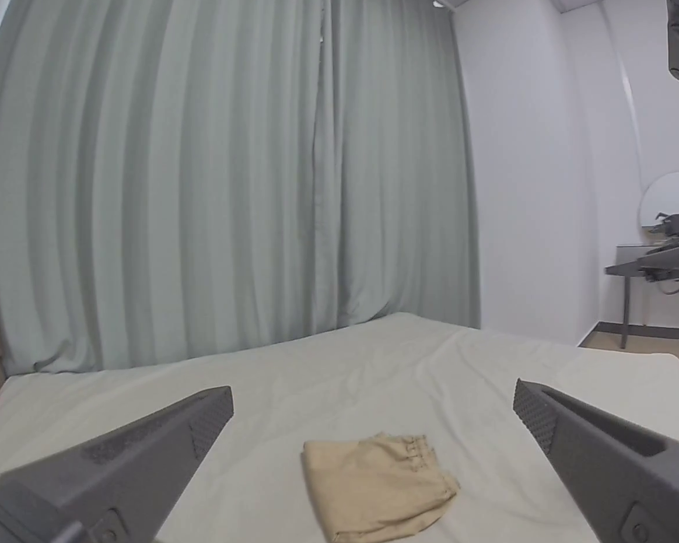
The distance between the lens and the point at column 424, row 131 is 6.1ft.
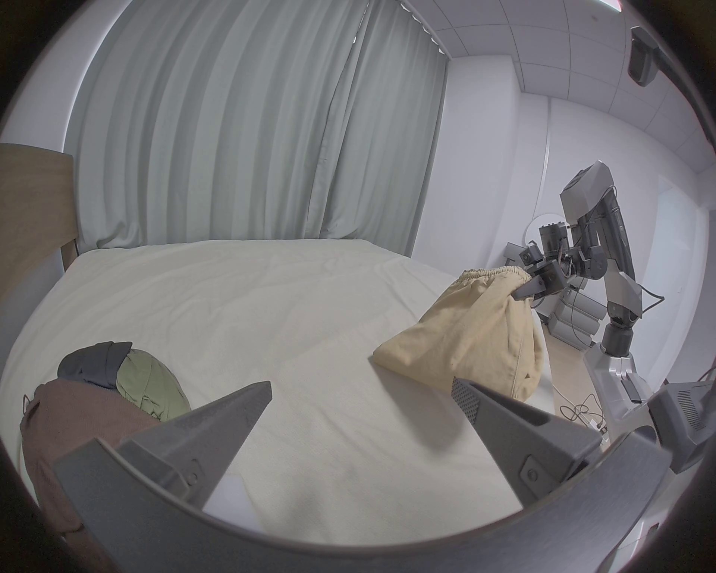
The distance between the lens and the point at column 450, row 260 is 7.0ft.
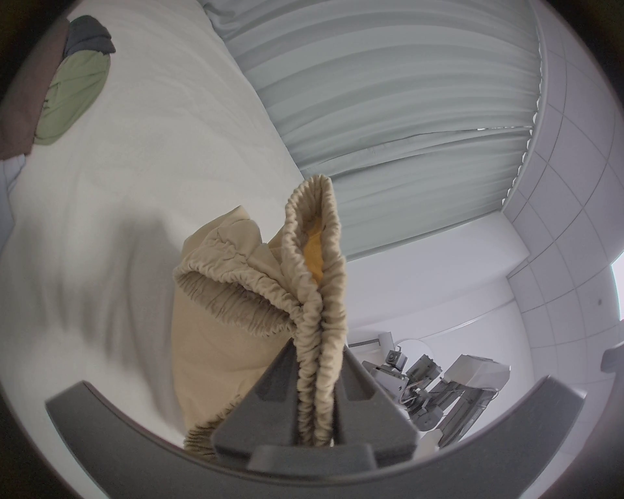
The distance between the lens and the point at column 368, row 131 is 3.2ft.
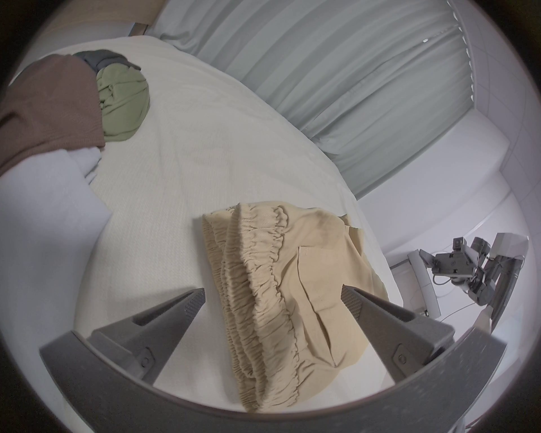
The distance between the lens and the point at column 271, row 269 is 0.3ft.
